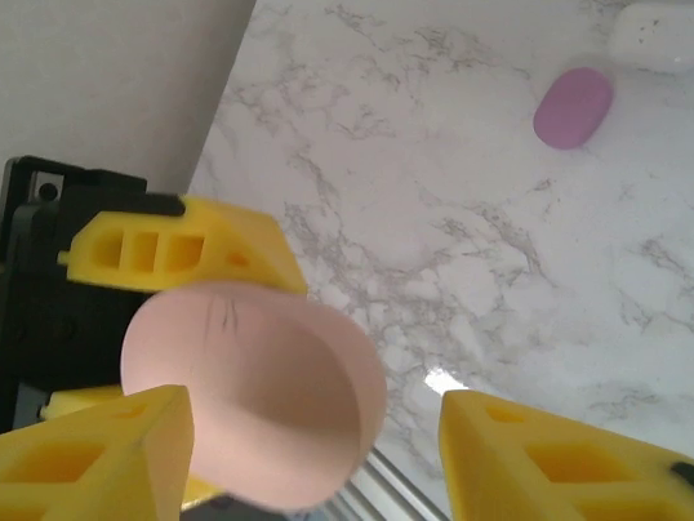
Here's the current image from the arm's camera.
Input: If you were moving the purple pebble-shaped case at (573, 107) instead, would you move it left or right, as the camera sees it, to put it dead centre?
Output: Left
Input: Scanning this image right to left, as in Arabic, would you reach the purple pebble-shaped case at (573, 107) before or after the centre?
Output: Before
